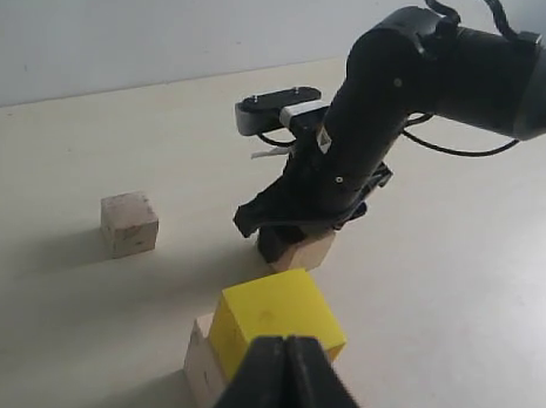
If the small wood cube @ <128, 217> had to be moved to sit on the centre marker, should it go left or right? Right
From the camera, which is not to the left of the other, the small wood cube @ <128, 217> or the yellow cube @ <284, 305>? The yellow cube
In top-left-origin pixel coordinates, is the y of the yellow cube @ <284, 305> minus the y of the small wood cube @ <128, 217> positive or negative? Positive
